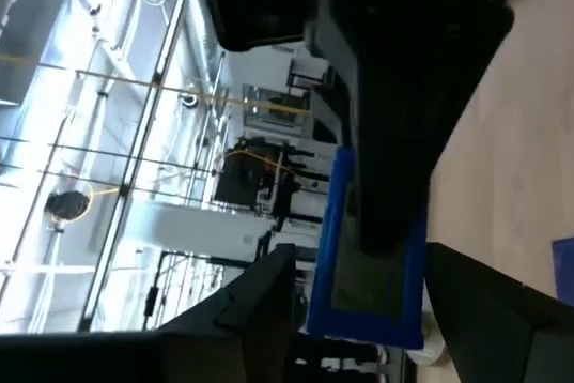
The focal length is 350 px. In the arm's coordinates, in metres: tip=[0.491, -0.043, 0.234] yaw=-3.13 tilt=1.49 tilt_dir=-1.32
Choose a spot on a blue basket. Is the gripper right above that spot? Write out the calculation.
Blue basket: at (376, 328)
Spot straight below the gripper: (357, 254)
Offset right in the image ≈ -0.009 m, ignoring height (the point only appears right of the landing spot because of the viewpoint)
Offset up in the image ≈ -0.018 m
Image right, in the arm's axes = (cos(yaw), sin(yaw)) = (cos(-3.13), sin(-3.13)) = (-1.000, -0.012)
Image up, in the arm's axes = (-sin(yaw), cos(yaw)) = (0.012, -1.000)
Move = offset right * image right + offset up * image up = -0.009 * (-1.000, -0.012) + (-0.018) * (0.012, -1.000) = (0.009, 0.018) m
Target = tip + move = (0.491, -0.043) + (0.009, 0.018) = (0.500, -0.025) m
Length of the move = sqrt(0.009^2 + 0.018^2) = 0.02012 m
Lined up (within 0.02 m)? 0.02012 >= 0.02, so no
